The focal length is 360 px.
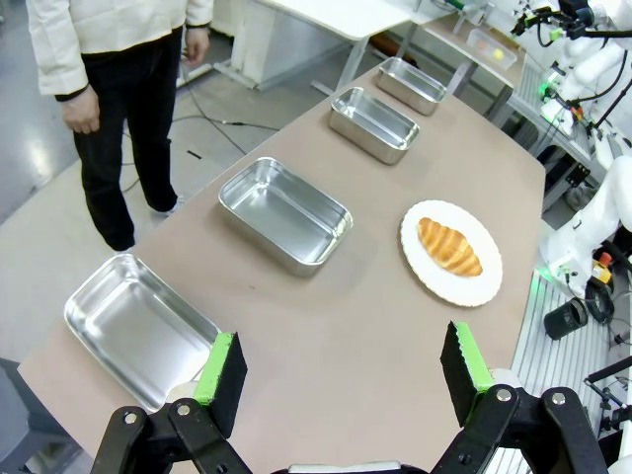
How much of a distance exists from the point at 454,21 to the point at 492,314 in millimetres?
2084

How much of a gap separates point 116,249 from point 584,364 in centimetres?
173.9

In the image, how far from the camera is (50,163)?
146.4cm

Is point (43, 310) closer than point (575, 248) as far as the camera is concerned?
No

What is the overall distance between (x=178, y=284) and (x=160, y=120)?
80.4 centimetres

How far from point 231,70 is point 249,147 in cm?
73.4

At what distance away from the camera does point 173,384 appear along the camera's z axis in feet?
1.288

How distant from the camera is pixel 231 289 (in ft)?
1.588

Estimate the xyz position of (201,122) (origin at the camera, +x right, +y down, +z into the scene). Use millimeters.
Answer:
(-640, -669, 1866)

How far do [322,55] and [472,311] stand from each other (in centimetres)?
250.4

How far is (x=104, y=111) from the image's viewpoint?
30.07 inches

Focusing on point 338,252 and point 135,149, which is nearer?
point 338,252

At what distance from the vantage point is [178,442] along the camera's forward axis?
0.288 ft

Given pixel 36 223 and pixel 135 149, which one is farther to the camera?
pixel 36 223

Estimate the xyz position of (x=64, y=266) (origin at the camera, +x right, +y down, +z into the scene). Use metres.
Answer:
(-1.077, 0.102, 1.270)

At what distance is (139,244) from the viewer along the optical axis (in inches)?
18.73

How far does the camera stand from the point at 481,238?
663 mm

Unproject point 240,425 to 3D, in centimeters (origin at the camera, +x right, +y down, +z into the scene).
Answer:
(-9.2, 22.3, 39.1)

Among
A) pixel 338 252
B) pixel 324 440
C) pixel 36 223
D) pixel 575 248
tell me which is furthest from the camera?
pixel 36 223

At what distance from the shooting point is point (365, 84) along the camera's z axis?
869mm

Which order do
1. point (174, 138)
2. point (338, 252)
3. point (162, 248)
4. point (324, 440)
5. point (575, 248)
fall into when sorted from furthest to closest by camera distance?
point (174, 138) → point (575, 248) → point (338, 252) → point (162, 248) → point (324, 440)

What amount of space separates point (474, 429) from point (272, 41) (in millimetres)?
2231

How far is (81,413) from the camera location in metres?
0.335
